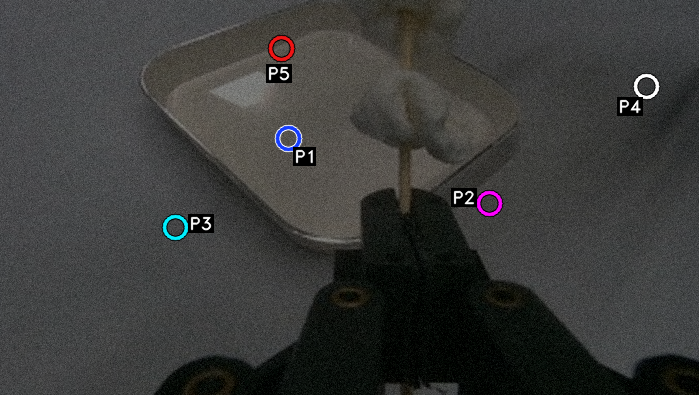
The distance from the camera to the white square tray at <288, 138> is 21.9 centimeters.
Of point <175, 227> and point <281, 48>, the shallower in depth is point <175, 227>.
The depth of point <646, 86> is 29.4 centimeters.
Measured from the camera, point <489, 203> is 20.8 centimeters away.
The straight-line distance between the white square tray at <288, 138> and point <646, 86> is 24.5 centimeters.
